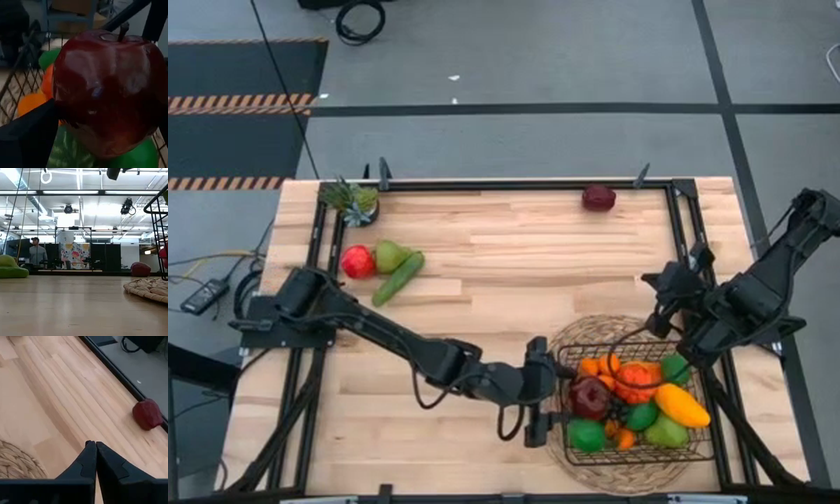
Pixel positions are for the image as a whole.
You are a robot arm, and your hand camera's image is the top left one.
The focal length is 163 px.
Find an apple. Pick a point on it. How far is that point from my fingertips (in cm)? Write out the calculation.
Where the fingertips would meet: at (110, 107), depth ≈ 11.0 cm
Apple: at (109, 89), depth ≈ 7.7 cm
Forward = object depth − fingertip depth = 7.7 − 11.0 = -3.3 cm
Right of the fingertips ≈ -0.3 cm
Down from the fingertips ≈ -1.4 cm
Total distance = √(forward² + right² + down²) = √((-3.3)² + (-0.3)² + (-1.4)²) = 3.6 cm
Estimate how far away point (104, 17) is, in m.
2.35
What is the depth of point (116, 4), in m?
3.58
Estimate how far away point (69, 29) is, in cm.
222.0
